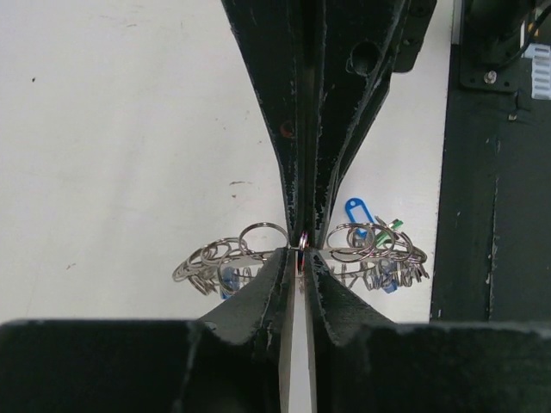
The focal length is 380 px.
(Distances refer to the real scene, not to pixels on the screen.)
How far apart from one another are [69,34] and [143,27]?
0.331 ft

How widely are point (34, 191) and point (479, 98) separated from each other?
54.4cm

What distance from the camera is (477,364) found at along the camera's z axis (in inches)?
1.18

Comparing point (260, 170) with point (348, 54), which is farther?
point (260, 170)

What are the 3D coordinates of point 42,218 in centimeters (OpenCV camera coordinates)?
(-27.4, 1.5, 45.9)

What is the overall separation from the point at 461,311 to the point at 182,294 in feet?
0.982

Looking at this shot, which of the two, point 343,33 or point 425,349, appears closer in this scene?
point 425,349

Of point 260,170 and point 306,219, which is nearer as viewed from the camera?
point 306,219

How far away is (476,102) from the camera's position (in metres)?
0.425

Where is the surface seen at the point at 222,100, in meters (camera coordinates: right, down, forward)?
(-0.064, -0.130, 0.464)

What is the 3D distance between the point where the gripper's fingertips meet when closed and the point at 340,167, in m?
0.039

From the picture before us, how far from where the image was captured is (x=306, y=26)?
0.335ft

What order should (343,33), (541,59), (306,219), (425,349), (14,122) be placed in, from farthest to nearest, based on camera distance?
(14,122), (541,59), (306,219), (343,33), (425,349)

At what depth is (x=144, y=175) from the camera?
1.497ft

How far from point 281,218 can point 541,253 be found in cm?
28.5

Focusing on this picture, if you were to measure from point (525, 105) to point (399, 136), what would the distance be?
0.500ft

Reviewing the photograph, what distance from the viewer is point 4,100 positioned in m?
0.503

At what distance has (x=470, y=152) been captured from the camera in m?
0.414

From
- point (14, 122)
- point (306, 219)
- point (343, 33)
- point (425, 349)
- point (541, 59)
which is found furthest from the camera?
point (14, 122)

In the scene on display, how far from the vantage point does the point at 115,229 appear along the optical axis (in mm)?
444

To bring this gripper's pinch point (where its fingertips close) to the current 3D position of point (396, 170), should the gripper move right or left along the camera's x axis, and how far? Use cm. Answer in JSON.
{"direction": "right", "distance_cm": 13.0}

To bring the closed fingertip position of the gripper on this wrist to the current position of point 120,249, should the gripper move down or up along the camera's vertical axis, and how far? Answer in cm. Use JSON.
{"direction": "down", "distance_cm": 3.0}

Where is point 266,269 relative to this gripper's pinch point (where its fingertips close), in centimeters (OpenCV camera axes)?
(-1.2, 0.0, -3.3)

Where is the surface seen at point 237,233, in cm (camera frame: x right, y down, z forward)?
(-4.2, 3.1, 42.5)

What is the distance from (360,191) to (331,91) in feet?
1.051

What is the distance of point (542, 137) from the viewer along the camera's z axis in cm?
40.6

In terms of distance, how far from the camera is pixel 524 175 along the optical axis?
0.400 m
